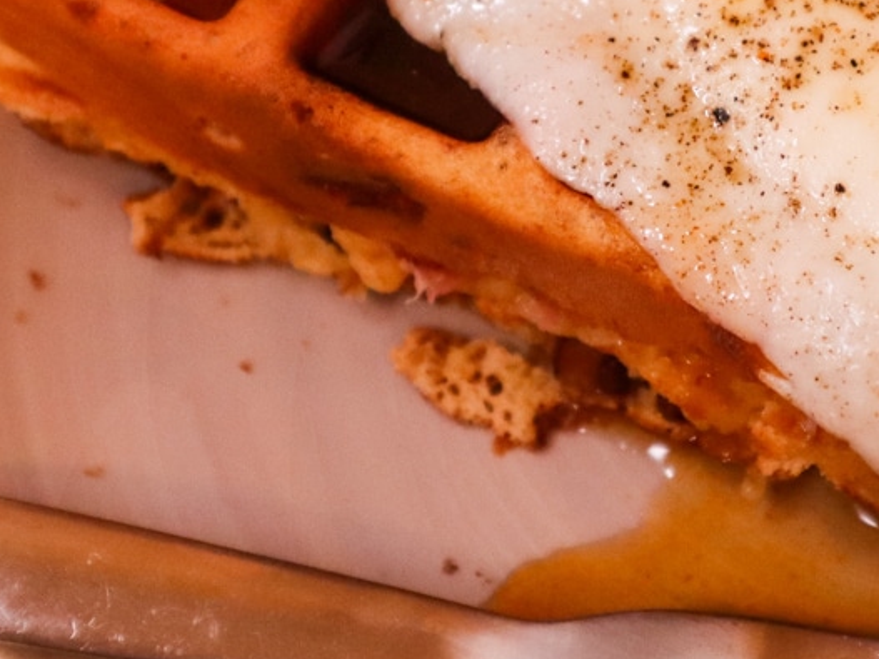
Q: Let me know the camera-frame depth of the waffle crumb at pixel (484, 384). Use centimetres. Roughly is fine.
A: 21 cm.
